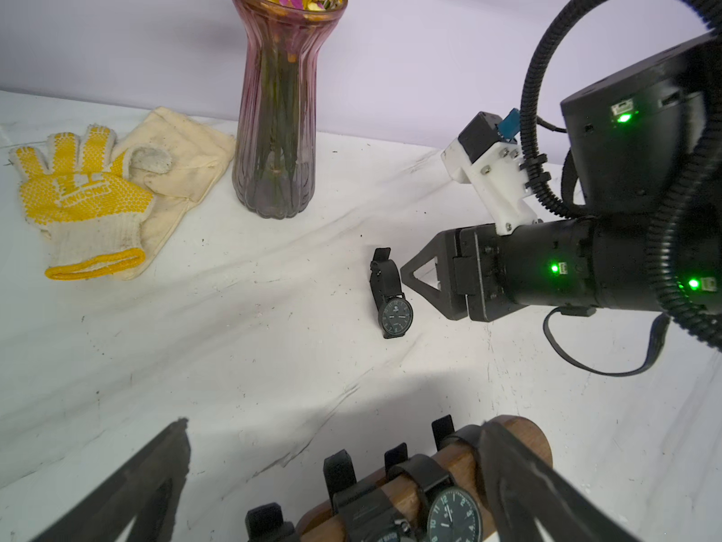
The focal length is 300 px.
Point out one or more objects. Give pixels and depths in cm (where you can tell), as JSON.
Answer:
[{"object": "cream cloth", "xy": [189, 160], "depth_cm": 37.7}, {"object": "bar", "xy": [525, 434]}]

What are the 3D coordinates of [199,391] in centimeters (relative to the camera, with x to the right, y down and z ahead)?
(-14.3, 10.0, 25.9)

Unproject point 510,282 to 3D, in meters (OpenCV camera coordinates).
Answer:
(0.108, 0.008, 0.231)

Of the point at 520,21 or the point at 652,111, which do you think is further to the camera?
the point at 520,21

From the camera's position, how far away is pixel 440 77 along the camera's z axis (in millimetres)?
491

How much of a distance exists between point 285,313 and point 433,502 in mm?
201

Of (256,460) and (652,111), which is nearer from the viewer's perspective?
(652,111)

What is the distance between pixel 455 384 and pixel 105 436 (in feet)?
1.054

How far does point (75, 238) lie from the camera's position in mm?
267

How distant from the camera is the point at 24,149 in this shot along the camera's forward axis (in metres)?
0.318

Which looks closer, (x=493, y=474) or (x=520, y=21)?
(x=493, y=474)

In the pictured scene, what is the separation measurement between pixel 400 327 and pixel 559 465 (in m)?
0.204

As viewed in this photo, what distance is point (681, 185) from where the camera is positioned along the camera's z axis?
152 mm

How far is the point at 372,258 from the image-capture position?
1.292 ft

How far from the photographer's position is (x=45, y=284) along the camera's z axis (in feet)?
0.864

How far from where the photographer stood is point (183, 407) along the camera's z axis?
0.250m

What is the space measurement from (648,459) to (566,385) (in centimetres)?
10.1

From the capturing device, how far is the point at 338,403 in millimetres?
290
